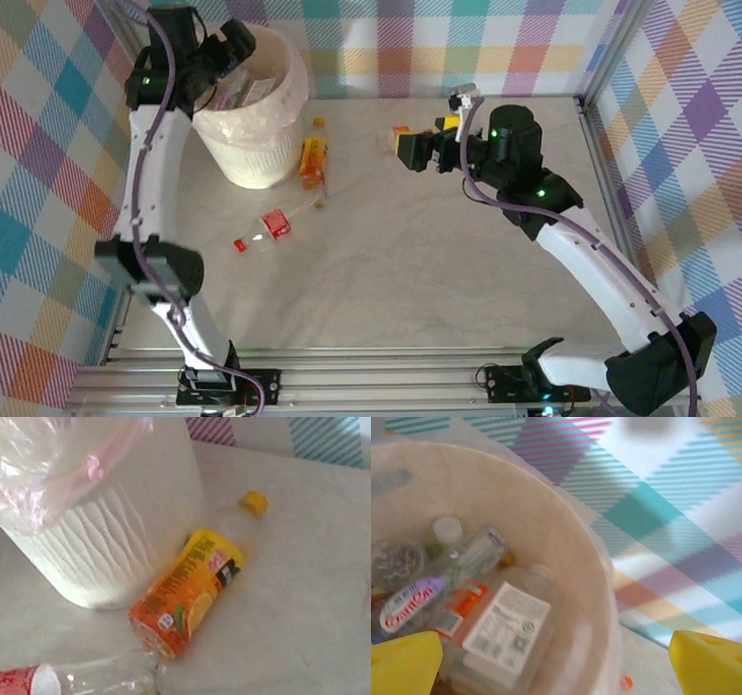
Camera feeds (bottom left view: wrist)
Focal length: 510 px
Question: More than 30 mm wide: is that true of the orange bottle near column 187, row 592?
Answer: Yes

